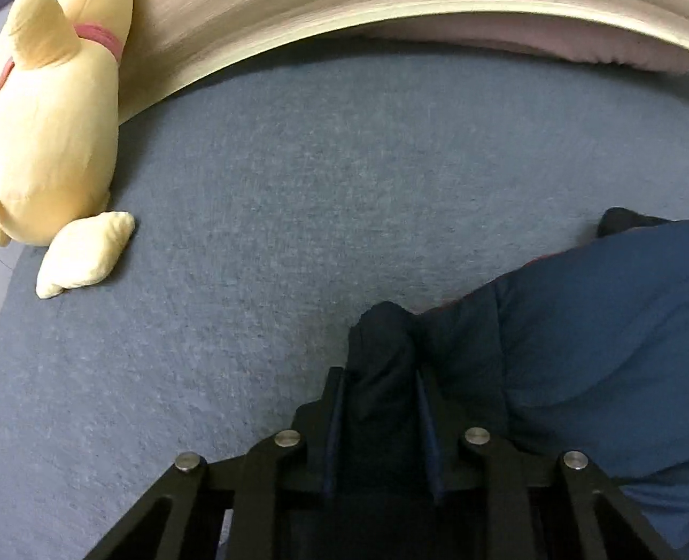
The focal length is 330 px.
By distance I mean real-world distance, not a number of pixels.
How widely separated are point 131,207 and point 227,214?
0.312 feet

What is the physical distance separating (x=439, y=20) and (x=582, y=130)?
0.544 ft

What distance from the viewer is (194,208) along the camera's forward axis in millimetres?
181

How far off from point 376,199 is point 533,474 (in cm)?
13.7

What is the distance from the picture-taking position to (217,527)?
62 mm

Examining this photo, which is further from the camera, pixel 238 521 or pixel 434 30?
pixel 434 30

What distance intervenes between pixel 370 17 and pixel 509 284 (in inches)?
9.20

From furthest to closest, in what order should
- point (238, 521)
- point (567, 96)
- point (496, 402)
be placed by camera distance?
1. point (567, 96)
2. point (496, 402)
3. point (238, 521)

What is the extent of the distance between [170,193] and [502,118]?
230 millimetres

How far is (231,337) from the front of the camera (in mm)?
135

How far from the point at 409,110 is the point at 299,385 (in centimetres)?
18.4

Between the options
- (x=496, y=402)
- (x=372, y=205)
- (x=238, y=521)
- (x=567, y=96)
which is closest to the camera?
(x=238, y=521)

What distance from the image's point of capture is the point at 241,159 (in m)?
0.196

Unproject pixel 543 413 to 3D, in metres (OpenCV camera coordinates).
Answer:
(0.077, 0.052, 0.103)

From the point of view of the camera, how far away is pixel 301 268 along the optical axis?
147 millimetres

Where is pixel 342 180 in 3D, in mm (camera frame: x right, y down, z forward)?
(-2, -53, 171)

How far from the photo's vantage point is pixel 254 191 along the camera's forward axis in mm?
178

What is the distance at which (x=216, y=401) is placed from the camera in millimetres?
122

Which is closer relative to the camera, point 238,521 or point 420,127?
point 238,521

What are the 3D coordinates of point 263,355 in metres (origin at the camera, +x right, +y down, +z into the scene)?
(-0.034, 0.031, 0.129)

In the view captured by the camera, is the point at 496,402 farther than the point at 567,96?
No

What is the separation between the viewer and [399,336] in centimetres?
12.2

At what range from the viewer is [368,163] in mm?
176
